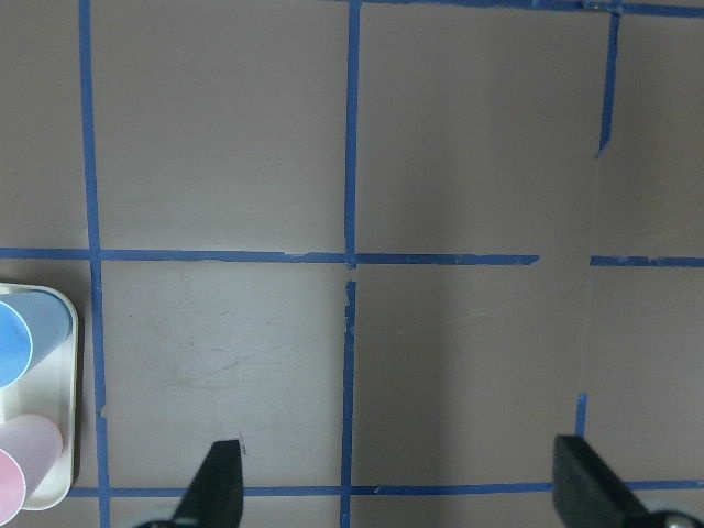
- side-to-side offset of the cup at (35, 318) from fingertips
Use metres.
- left by 0.276 m
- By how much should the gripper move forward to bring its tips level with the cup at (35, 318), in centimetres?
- about 25.5 cm
